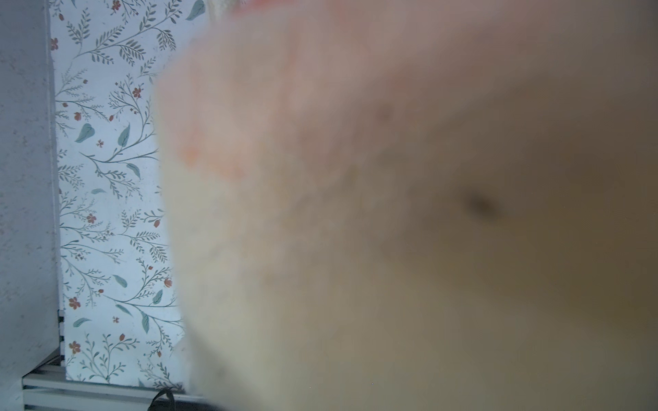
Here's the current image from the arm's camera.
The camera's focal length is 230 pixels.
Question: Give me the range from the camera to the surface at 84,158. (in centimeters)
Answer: 33.1 centimeters

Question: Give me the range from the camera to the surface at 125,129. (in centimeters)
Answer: 32.2 centimeters

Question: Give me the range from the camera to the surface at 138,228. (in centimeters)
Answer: 32.7 centimeters

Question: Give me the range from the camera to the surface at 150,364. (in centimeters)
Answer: 33.6 centimeters

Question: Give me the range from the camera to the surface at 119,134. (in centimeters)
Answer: 32.4 centimeters

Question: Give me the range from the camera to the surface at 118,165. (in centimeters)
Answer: 32.6 centimeters

